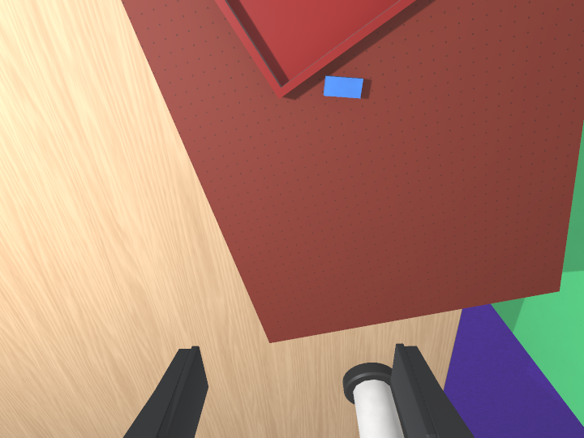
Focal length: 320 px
Prompt: Pixel (387,172) is how far from the camera (centimeters)? Use a full sentence.
Response: The picture puts pixel (387,172) at a depth of 36.2 centimetres.

Prompt: How far does the block located at (342,87) lie from the point of view of this shot (centimeters)? Use a full sentence.
Response: The block located at (342,87) sits 31.1 centimetres from the camera.

Prompt: distance camera pixel (497,380)
Answer in centimeters. Use a full sentence.
Response: Seen from the camera, pixel (497,380) lies at a depth of 177.8 centimetres.

Prompt: depth of pixel (526,96)
Answer in centimeters. Use a full sentence.
Response: Measured from the camera, pixel (526,96) is 32.2 centimetres away.

Prompt: How far is pixel (548,178) from where the picture was taken (centimeters)? Use a full sentence.
Response: Relative to the camera, pixel (548,178) sits at a depth of 36.1 centimetres.

Prompt: What's the camera's distance to pixel (422,37) (centimeters)? Use a full sentence.
Response: The distance between the lens and pixel (422,37) is 30.0 centimetres.

Prompt: i need the depth for pixel (311,51)
Answer in centimeters. Use a full sentence.
Response: The distance from the camera to pixel (311,51) is 30.5 centimetres.

